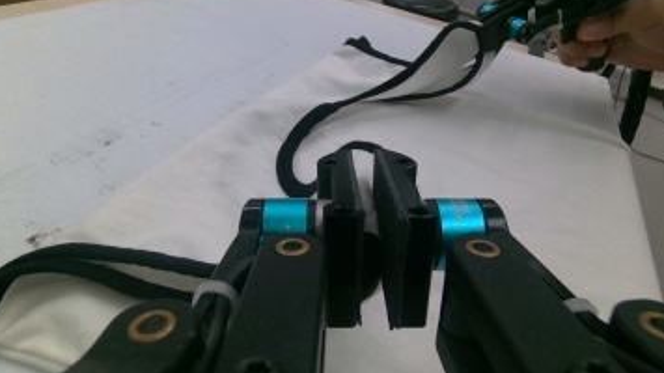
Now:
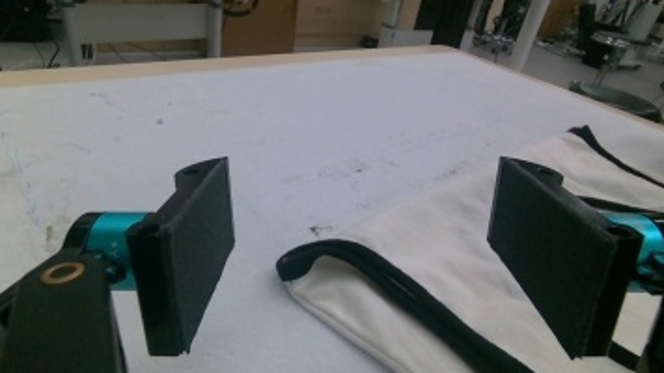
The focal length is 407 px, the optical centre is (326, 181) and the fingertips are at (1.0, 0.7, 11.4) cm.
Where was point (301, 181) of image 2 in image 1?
[21, 177]
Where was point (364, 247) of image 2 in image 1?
[83, 244]
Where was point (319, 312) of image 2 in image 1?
[24, 356]
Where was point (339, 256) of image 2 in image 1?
[46, 270]
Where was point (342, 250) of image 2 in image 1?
[46, 265]
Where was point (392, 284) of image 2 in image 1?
[124, 277]
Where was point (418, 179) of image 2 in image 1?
[184, 136]
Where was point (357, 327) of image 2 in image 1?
[74, 359]
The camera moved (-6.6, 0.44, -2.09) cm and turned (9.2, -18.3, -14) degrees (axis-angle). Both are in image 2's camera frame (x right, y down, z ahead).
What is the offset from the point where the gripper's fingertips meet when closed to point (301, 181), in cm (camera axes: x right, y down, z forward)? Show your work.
In image 1: (21, 177)
Lens distortion: small
With the camera's turn undone = (21, 177) rotated by (-9.2, 18.3, 14) degrees = (190, 190)
Parallax in x = 190 - 301 = -111 px
Pixels from centre = 190 - 326 = -136 px
Depth = (focal length · move right - pixels from centre · move ahead) / parallax = (407 · (-6.6) - (-136) · (-2.09)) / (-111) = (-2686.2 - 284.24) / (-111) = -2970.44 / (-111) = 26.8 cm
Right of the camera = (x - centre x) · depth / focal length = (301 - 326) · 26.8 / 407 = -1.6 cm
Down from the camera = (y - centre y) · depth / focal length = (181 - 181) · 26.8 / 407 = 0.0 cm
Offset = (right, down, depth) - fingertips = (-1.6, 0.0, 26.8) - (1.0, 0.7, 11.4) = (-2.6, -0.7, 15.4) cm
If I closed now, would that point be between the fingertips? no
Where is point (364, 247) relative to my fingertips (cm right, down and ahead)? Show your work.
In image 1: (83, 244)
Lens distortion: small
With the camera's turn undone = (83, 244) rotated by (-9.2, 18.3, 14) degrees = (217, 260)
Parallax in x = 217 - 364 = -147 px
Pixels from centre = 217 - 326 = -109 px
Depth = (focal length · move right - pixels from centre · move ahead) / parallax = (407 · (-6.6) - (-109) · (-2.09)) / (-147) = (-2686.2 - 227.81) / (-147) = -2914.01 / (-147) = 19.8 cm
Right of the camera = (x - centre x) · depth / focal length = (364 - 326) · 19.8 / 407 = 1.8 cm
Down from the camera = (y - centre y) · depth / focal length = (247 - 181) · 19.8 / 407 = 3.2 cm
Offset = (right, down, depth) - fingertips = (1.8, 3.2, 19.8) - (1.0, 0.7, 11.4) = (0.8, 2.5, 8.4) cm
If I closed now, would that point be between the fingertips? no
